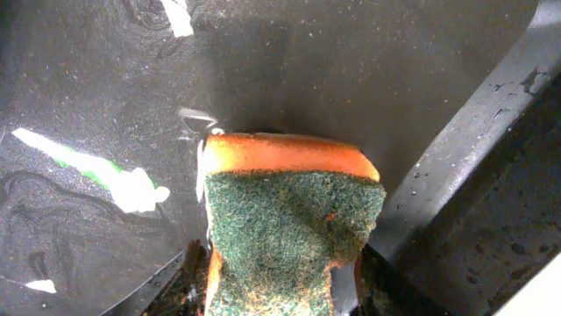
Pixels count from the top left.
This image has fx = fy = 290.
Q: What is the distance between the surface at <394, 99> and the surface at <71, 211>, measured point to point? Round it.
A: Around 13 centimetres, point to point.
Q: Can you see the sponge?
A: yes
